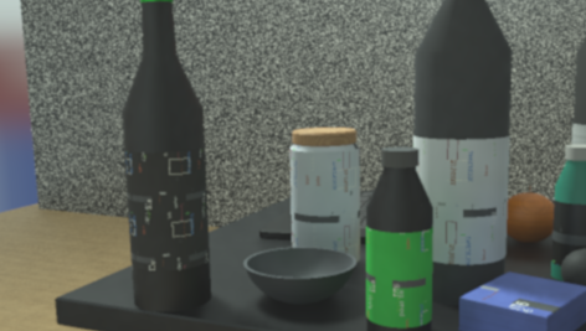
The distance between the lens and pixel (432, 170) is 62 cm.
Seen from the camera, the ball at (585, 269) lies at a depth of 63 cm.
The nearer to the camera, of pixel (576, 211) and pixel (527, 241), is pixel (576, 211).
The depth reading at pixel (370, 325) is 55 cm.
